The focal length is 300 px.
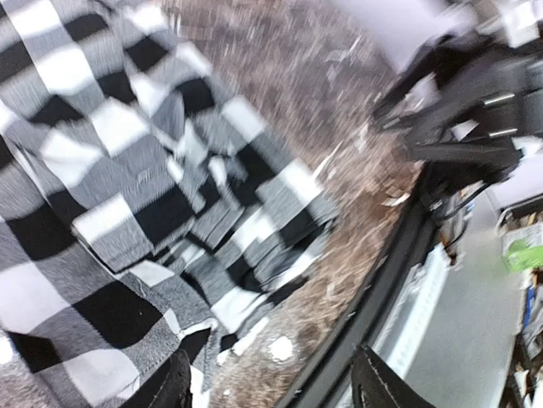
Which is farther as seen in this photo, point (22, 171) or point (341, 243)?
point (341, 243)

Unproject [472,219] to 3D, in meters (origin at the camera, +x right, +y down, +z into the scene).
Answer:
(0.383, 0.028, 0.475)

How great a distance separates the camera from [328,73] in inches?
14.88

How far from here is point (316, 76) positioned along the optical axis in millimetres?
361

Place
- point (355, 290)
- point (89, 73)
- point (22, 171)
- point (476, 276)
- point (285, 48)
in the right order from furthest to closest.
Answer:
point (476, 276) → point (285, 48) → point (355, 290) → point (89, 73) → point (22, 171)

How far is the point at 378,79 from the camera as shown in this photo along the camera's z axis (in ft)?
1.476

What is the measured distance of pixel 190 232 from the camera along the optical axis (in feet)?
0.638

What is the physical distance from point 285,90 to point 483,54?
22.9 cm

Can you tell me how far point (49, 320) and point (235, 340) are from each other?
0.433ft

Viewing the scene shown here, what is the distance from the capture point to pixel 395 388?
0.200ft

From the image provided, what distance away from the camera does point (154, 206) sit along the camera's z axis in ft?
0.613

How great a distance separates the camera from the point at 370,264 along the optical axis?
11.97 inches

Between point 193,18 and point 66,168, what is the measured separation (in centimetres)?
23.4

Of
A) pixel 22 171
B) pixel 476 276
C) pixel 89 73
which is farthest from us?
pixel 476 276

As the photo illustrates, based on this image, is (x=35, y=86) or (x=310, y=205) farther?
(x=310, y=205)

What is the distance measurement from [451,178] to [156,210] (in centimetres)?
42.1

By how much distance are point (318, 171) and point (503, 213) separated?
0.583m

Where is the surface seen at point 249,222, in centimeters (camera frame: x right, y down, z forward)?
(-1.7, 1.4, 22.7)

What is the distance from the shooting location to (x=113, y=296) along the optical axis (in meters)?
0.155

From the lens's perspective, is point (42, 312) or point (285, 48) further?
point (285, 48)

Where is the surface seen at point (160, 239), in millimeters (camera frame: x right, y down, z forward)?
(-73, 23, 184)

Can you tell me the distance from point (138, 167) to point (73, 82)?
93 mm

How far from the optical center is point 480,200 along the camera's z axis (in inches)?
20.78
